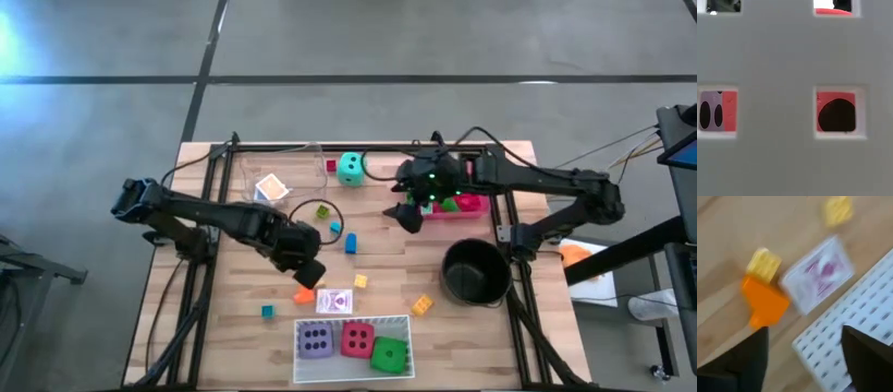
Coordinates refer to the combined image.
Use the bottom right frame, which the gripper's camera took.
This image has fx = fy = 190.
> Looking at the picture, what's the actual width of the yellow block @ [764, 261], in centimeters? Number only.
3.5
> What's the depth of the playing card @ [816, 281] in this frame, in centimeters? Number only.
25.9
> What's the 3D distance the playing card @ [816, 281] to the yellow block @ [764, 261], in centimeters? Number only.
7.8
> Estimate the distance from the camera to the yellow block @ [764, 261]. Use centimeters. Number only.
22.6
